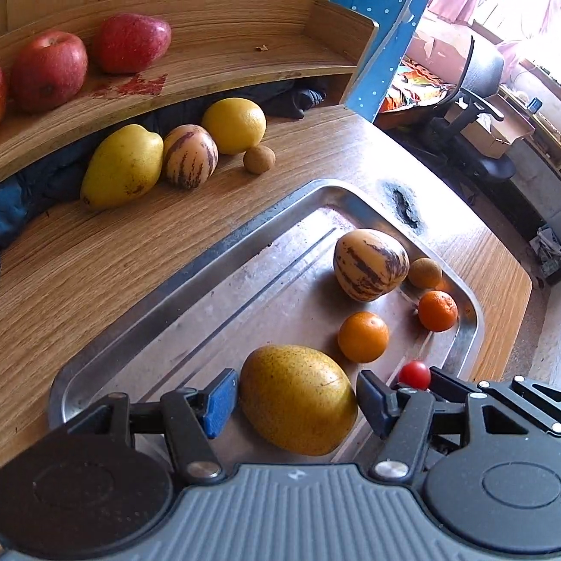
Input: Keeping the metal tray at (264, 285) where it is, which way must the striped melon at (370, 262) be moved to reach it, right or left?
1) right 2) left
Output: 2
Input: If you use the lemon-coloured fruit at (235, 121) as a reference, is the striped melon at (370, 262) on the left or the right in the photo?
1) left 2) right
Output: 2
Input: From this view, does the striped melon at (370, 262) appear wider than 2 cm?
1) No 2) Yes
Output: 2
